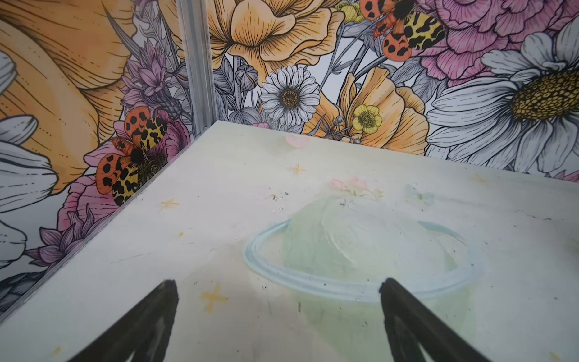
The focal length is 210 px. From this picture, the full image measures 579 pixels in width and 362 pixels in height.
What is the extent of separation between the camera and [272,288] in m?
0.204

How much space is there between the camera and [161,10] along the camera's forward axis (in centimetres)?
31.5

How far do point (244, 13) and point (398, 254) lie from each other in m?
0.441

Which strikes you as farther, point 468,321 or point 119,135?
point 119,135

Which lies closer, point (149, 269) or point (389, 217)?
point (149, 269)

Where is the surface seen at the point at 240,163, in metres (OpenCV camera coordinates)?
(-0.085, -0.029, 0.353)

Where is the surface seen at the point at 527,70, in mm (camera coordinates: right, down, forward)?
(391, -170, 358)

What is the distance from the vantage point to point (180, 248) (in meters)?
0.224

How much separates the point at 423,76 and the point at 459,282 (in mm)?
324

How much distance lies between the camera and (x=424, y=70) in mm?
381

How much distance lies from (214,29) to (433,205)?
483 millimetres

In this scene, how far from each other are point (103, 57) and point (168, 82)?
12.1 centimetres

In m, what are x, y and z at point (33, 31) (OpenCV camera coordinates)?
(-0.239, -0.130, 0.178)

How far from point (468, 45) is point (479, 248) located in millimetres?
303

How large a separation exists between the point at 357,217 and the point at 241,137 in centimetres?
26.4

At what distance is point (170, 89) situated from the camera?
36.9cm

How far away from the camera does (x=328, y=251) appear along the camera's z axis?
24.0 centimetres

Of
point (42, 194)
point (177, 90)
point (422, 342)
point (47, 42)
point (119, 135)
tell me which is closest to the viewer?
point (422, 342)

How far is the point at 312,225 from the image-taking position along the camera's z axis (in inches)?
10.48

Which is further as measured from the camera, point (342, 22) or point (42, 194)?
point (342, 22)

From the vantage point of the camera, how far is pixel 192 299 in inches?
7.44

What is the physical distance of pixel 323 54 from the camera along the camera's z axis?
39.3 centimetres

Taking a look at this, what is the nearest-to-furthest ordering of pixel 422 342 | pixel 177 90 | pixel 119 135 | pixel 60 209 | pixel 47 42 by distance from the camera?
pixel 422 342, pixel 47 42, pixel 60 209, pixel 119 135, pixel 177 90
